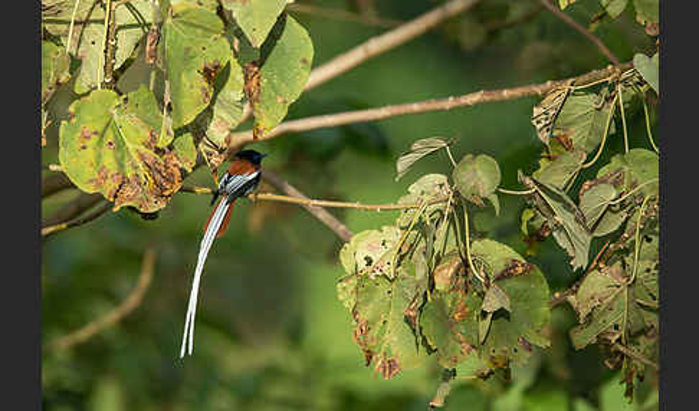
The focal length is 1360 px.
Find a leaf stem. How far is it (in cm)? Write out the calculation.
Pixel: (637, 239)
Opposite edges: (630, 283), (646, 196)
Size in the image = √((646 − 630)² + (283 − 196)²) = 88 px
Real size ≈ 12.3 cm
Distance from the camera = focal length × real size / size in the image = 1360 × 12.3 / 88 = 190.1 cm
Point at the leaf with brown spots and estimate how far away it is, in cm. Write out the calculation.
Pixel: (120, 150)
Opposite edges: (74, 102), (167, 200)
Size in the image = √((167 − 74)² + (200 − 102)²) = 135 px
Real size ≈ 17.9 cm
Distance from the camera = focal length × real size / size in the image = 1360 × 17.9 / 135 = 180.3 cm
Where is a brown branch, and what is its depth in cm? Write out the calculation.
Pixel: (420, 107)
Opposite edges: (230, 138), (630, 66)
Size in the image = √((630 − 230)² + (138 − 66)²) = 406 px
Real size ≈ 73.6 cm
Distance from the camera = focal length × real size / size in the image = 1360 × 73.6 / 406 = 246.5 cm
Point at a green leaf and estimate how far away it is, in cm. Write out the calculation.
Pixel: (521, 305)
Opposite edges: (506, 246), (521, 362)
Size in the image = √((521 − 506)² + (362 − 246)²) = 117 px
Real size ≈ 15.9 cm
Distance from the camera = focal length × real size / size in the image = 1360 × 15.9 / 117 = 184.8 cm
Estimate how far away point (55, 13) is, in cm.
188.1
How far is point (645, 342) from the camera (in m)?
1.942
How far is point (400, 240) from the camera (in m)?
1.883
